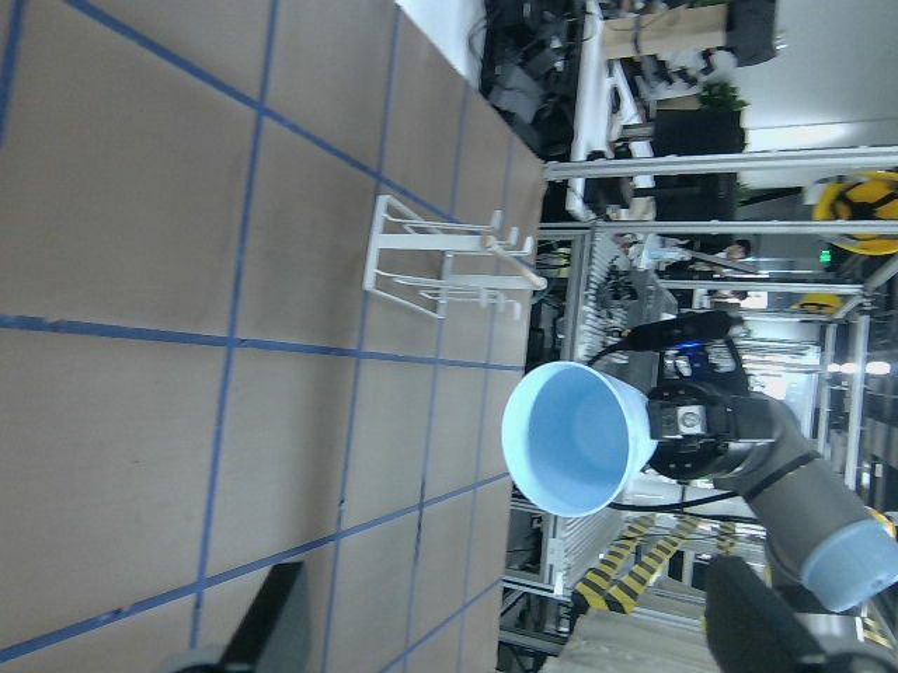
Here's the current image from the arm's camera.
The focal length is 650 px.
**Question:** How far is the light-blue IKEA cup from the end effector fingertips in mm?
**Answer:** 271 millimetres

